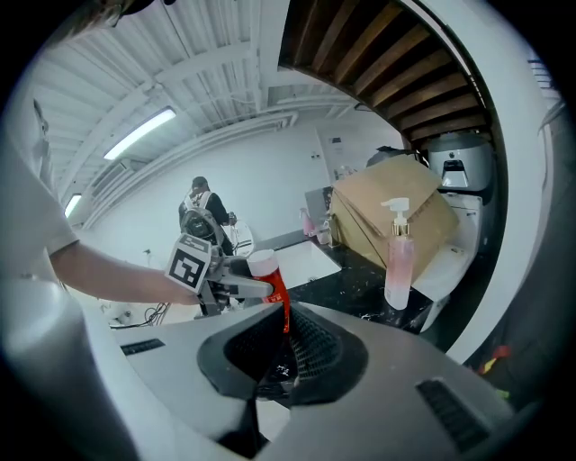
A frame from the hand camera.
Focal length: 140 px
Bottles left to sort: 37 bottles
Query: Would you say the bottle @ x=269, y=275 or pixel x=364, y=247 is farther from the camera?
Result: The more distant is pixel x=364, y=247.
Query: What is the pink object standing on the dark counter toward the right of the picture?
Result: a pump bottle
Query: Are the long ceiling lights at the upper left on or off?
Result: The ceiling lights are on.
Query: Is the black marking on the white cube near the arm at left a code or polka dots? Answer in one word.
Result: Code
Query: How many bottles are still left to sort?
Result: 37 bottles
